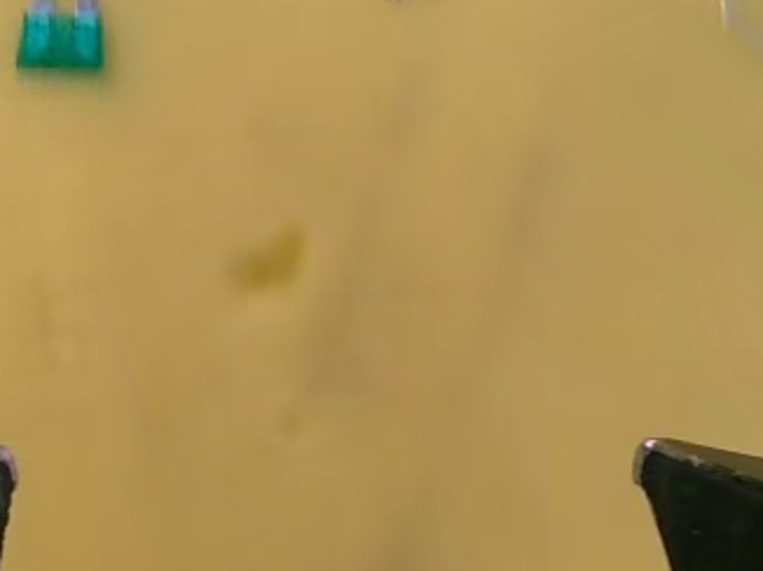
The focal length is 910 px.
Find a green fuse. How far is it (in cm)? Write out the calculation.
Pixel: (59, 33)
Edge pixels: (22, 33), (104, 33)
Size in pixels = 104 − 22 = 82 px
Actual size ≈ 1.8 cm
Distance from the camera = focal length × actual size / size in pixels = 910 × 1.8 / 82 = 20.0 cm
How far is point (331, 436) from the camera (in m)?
0.189
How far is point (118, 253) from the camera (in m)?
0.196
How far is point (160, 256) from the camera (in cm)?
19.7
